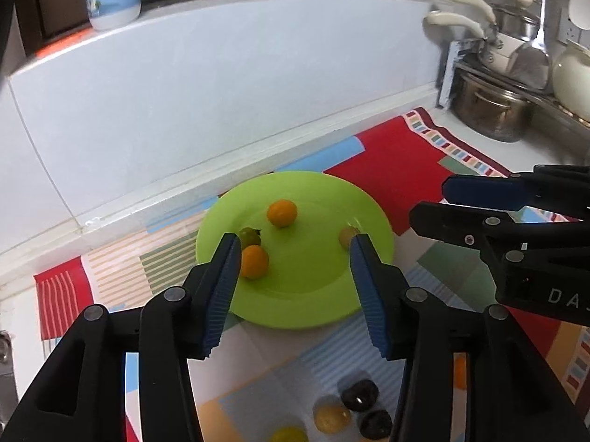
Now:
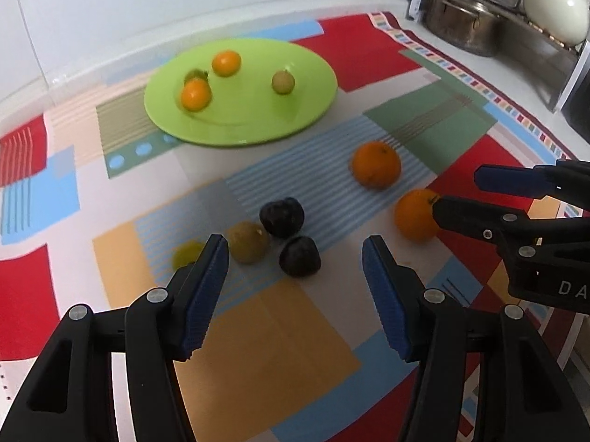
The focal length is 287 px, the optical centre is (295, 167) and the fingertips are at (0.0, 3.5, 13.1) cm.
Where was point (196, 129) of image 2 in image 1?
[264, 308]
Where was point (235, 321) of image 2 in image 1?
out of view
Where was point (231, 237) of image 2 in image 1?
[321, 422]
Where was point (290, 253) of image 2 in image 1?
[369, 425]
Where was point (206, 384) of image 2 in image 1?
out of view
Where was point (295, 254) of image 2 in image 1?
[375, 427]
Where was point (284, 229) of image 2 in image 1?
[363, 406]
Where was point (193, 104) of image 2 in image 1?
[252, 274]
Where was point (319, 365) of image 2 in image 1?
out of view
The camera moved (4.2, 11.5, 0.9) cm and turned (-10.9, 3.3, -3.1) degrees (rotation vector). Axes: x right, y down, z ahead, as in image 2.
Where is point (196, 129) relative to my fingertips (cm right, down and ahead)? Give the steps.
Match in image 1: (264, 308)
Lens distortion: too large to triangulate
Depth ≈ 25.2 cm
Right of the camera ≈ -9.1 cm
Down from the camera ≈ -3.5 cm
From the fingertips = (right, down, depth) - fingertips = (-9.1, -3.5, 25.2) - (0.0, 3.5, 13.1) = (-9.1, -7.0, 12.1) cm
Would the fingertips close on that exact spot? no
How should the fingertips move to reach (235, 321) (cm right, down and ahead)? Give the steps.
Match in image 1: out of view, so can't triangulate
Depth ≈ 16.0 cm
Right of the camera ≈ -3.8 cm
Down from the camera ≈ 9.7 cm
From the fingertips = (right, down, depth) - fingertips = (-3.8, 9.7, 16.0) - (0.0, 3.5, 13.1) = (-3.8, 6.2, 2.9) cm
Would the fingertips close on that exact spot? no
